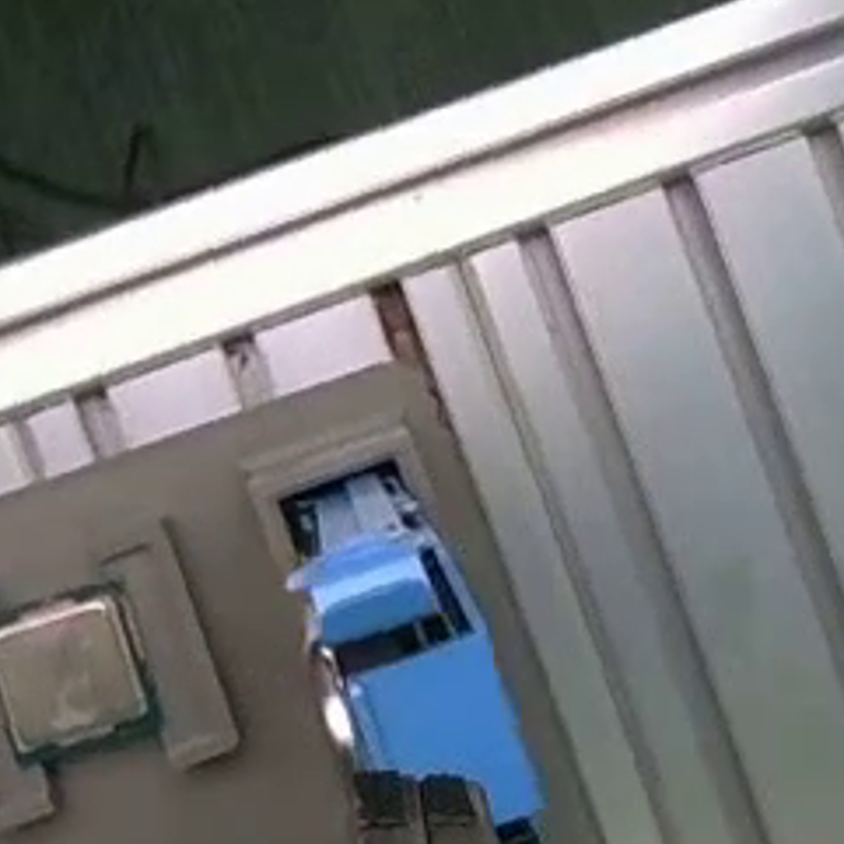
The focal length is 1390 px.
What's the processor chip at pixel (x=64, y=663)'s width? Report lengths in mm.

Around 34 mm

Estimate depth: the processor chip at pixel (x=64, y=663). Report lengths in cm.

Around 33.1 cm

